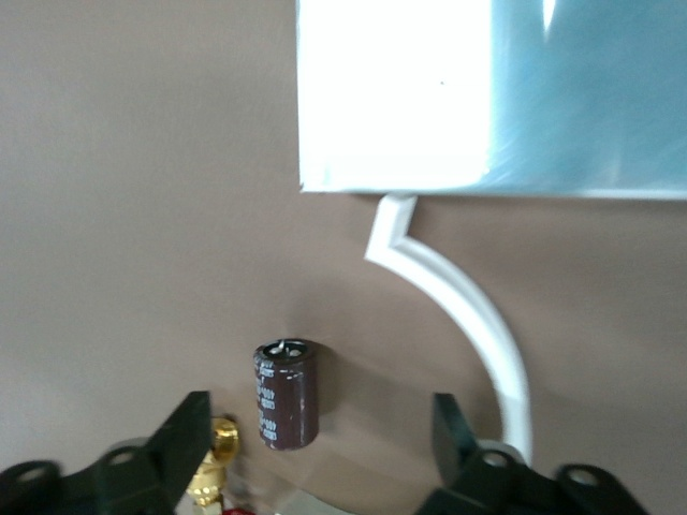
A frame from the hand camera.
Output the position of the upright dark brown capacitor relative to the camera: x, y, z in mm, axes x forward, y right, z up.
(182, -26, -58)

Position of the gold connector w.r.t. the fingertips, camera axes x forward, y right, z up, in mm.
(63, -61, -54)

